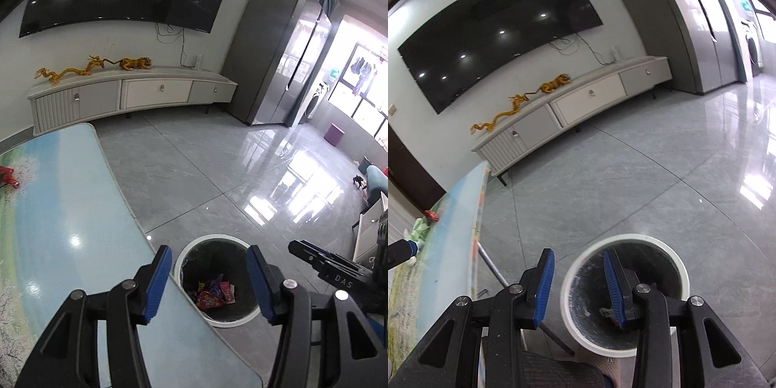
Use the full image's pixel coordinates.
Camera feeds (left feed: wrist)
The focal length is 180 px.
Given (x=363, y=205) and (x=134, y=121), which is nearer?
(x=134, y=121)

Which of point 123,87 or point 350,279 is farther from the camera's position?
point 123,87

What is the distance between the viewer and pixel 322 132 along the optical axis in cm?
297.1

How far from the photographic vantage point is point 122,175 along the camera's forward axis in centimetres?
92.3

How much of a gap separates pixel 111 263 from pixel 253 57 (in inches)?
78.53

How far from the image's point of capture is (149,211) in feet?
2.678

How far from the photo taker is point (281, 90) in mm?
1600

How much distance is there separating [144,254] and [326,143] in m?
3.540

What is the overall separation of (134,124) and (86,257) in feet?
4.362

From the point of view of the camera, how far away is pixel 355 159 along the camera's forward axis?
2.568 m

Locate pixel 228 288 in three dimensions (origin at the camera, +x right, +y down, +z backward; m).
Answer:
(0.106, 0.303, -0.530)

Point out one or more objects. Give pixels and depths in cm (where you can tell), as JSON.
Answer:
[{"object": "round white trash bin", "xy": [217, 239], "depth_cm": 48.3}, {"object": "red wrapper", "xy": [4, 176]}, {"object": "table", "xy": [62, 223], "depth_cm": 20.3}, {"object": "grey tiled floor", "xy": [197, 167], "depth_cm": 111.1}, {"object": "white TV cabinet", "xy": [128, 93], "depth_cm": 108.8}]

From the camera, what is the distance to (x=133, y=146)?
43.82 inches

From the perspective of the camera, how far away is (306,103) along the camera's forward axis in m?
2.085

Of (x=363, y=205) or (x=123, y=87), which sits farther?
(x=363, y=205)

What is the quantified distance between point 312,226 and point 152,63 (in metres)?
1.764

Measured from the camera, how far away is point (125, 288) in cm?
7.1

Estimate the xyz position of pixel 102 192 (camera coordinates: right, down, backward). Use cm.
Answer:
(-14.0, -0.4, -25.4)
